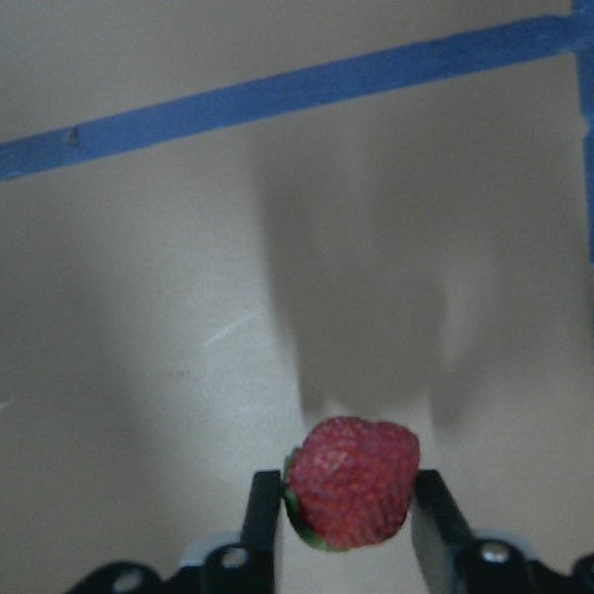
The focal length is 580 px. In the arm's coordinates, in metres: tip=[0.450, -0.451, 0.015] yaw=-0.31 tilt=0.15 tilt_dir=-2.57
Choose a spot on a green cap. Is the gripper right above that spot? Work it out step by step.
Green cap: pixel (303, 526)
Where the gripper would land: (346, 506)
Error right in the picture ≈ -0.010 m
Error up in the picture ≈ 0.004 m
Picture right, in the arm's axes = (cos(yaw), sin(yaw)) = (cos(-0.31), sin(-0.31)) = (0.952, -0.305)
Picture up, in the arm's axes = (-sin(yaw), cos(yaw)) = (0.305, 0.952)
Move = error right * picture right + error up * picture up = -0.010 * (0.952, -0.305) + 0.004 * (0.305, 0.952) = (-0.008, 0.007) m
Target = tip + move = (0.450, -0.451) + (-0.008, 0.007) = (0.442, -0.444) m
Length of the move = sqrt((-0.008)^2 + 0.007^2) = 0.011 m
Lined up (within 0.02 m)? 0.011 < 0.02, so yes
